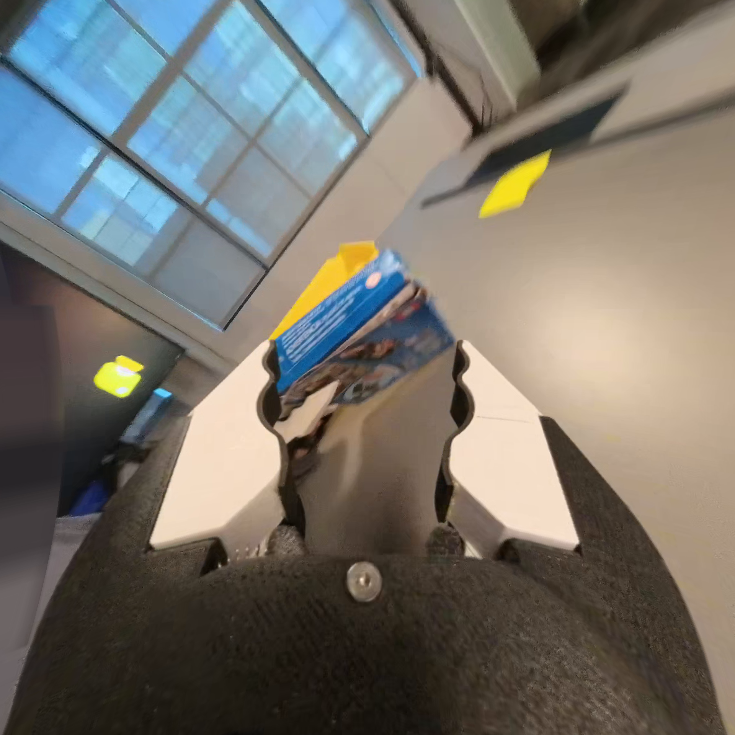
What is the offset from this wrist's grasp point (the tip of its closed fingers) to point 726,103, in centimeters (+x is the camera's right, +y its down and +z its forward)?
(29.6, -20.4, 10.1)

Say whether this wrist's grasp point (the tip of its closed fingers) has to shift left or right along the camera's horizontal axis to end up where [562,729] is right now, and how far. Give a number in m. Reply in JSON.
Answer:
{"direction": "right", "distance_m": 0.024}

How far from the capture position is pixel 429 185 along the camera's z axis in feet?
2.461

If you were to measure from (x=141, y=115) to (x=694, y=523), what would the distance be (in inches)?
135.94

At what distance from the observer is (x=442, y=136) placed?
2.971 meters

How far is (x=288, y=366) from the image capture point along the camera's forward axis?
22.5 cm

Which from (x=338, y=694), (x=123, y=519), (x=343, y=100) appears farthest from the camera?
(x=343, y=100)

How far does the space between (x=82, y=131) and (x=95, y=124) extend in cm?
9.7

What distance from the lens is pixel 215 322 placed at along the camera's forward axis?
2828mm

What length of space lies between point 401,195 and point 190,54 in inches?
75.46

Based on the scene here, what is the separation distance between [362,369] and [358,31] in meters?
3.696

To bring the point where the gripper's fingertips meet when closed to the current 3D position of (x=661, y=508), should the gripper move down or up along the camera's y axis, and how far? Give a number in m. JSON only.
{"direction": "down", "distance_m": 0.083}

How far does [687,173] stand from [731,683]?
324mm

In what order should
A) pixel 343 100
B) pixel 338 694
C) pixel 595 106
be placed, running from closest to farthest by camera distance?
pixel 338 694 → pixel 595 106 → pixel 343 100

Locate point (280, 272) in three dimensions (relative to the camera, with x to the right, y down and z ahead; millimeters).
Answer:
(-797, -874, 2835)

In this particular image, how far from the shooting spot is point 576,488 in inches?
2.70

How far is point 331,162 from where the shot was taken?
2813 millimetres

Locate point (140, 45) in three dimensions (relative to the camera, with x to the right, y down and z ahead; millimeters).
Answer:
(-1623, -2299, 2203)

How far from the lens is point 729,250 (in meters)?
0.192

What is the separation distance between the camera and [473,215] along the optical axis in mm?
485

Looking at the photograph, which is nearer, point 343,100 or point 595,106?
point 595,106

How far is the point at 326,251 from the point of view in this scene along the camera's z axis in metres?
2.910

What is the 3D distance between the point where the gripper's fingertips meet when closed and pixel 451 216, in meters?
0.492

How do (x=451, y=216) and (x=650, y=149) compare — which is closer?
(x=650, y=149)

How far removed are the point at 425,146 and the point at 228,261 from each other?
2.145m

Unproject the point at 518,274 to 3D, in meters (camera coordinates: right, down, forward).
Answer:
(0.161, -0.099, 0.327)

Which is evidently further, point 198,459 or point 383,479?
point 383,479
